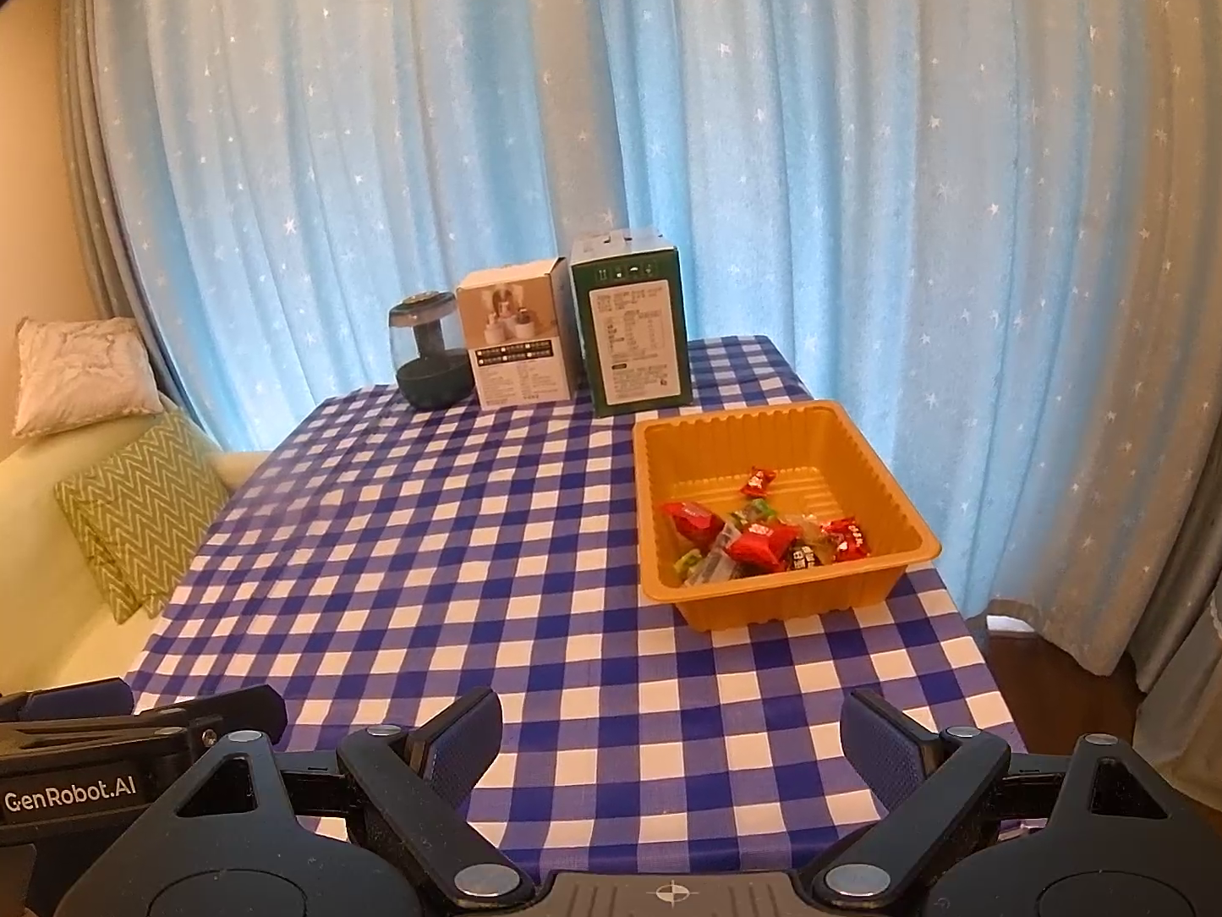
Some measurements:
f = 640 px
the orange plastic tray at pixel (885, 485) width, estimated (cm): 21.7
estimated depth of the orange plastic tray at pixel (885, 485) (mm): 504
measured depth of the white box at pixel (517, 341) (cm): 80.9
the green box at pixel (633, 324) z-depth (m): 0.727
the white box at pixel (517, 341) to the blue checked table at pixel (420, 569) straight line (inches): 14.9
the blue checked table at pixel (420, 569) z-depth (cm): 58.1
